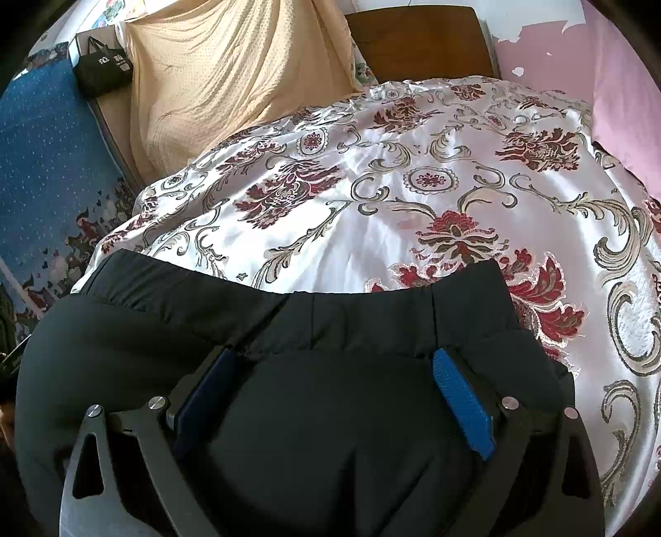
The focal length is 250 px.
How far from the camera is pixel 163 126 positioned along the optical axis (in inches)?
31.00

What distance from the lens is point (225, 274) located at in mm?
245

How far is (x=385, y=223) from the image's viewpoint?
0.222 metres

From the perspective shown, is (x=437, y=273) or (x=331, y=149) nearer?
(x=437, y=273)

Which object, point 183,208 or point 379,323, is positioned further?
point 183,208

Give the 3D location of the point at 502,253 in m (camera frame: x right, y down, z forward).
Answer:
(0.128, -0.019, 0.158)

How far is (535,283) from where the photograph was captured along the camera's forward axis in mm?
132

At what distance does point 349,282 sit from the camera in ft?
0.617

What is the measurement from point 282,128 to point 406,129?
0.466m

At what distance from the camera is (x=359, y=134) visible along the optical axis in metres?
0.423

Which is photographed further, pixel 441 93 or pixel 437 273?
pixel 441 93

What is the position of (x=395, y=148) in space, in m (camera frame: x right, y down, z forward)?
(0.095, -0.194, 0.334)

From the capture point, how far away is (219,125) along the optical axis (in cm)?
81.5

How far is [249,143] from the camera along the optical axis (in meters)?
0.563

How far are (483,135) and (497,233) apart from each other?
26.4cm

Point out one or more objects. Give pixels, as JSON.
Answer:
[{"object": "pink pillow", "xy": [628, 103]}, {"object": "blue patterned cloth", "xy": [45, 177]}]

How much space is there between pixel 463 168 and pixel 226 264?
295 millimetres

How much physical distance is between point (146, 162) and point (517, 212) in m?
1.400
